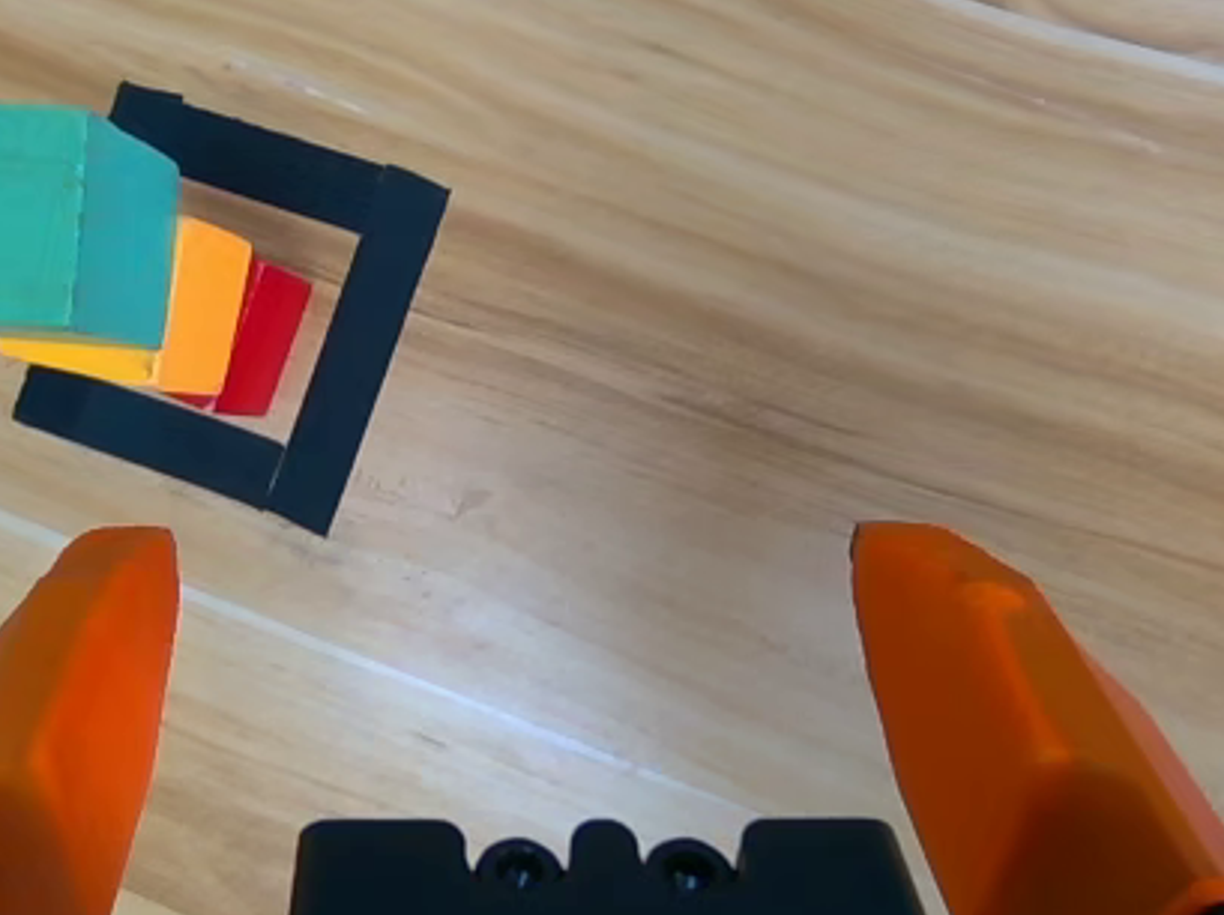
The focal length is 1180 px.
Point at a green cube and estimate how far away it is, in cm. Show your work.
Position in the image: (28, 213)
Opposite edges: (19, 332), (41, 106)
Apparent size = √((41 − 19)² + (332 − 106)²) = 227 px
Real size ≈ 4.1 cm
Distance from the camera = focal length × real size / apparent size = 1180 × 4.1 / 227 = 21.3 cm
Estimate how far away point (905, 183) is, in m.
0.30
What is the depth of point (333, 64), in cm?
32.6
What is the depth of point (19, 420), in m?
0.34
